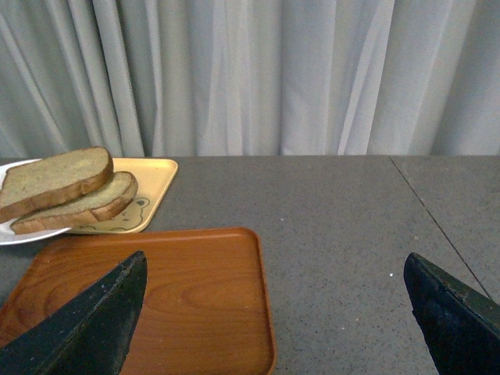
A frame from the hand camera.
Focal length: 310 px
- What's the depth to the plate seen at (9, 237)?
- Around 40.2 centimetres
- What's the depth to the brown wooden tray seen at (205, 323)?
- Around 34.2 centimetres
- do i go right to grab the brown wooden tray seen at (205, 323)? Write 1 for yes and 0 for no.
- 0
